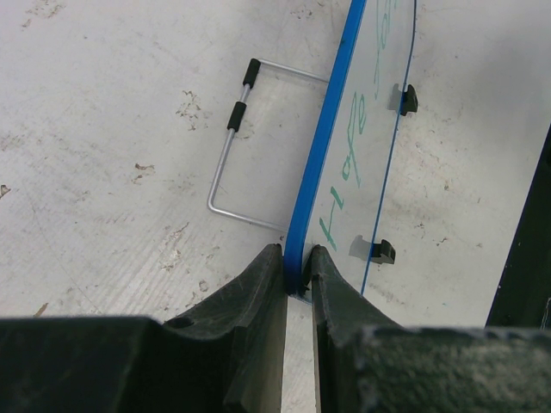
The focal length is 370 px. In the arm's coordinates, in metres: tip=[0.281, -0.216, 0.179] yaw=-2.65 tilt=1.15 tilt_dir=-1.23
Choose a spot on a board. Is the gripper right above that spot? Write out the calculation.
Board: pixel (335, 215)
Going straight down, the gripper lands at: (240, 279)
Error right in the image ≈ 0.020 m
Error up in the image ≈ 0.018 m
Image right, in the arm's axes = (cos(yaw), sin(yaw)) = (cos(-2.65), sin(-2.65)) = (-0.882, -0.472)
Image up, in the arm's axes = (-sin(yaw), cos(yaw)) = (0.472, -0.882)
Move = error right · image right + error up · image up = 0.020 · (-0.882, -0.472) + 0.018 · (0.472, -0.882) = (-0.009, -0.025) m
Goal = tip + move = (0.281, -0.216) + (-0.009, -0.025) = (0.272, -0.241) m
Length of the move = √((-0.009)² + (-0.025)²) = 0.027 m
Lined up (within 0.02 m)? 0.027 ≥ 0.02, so no
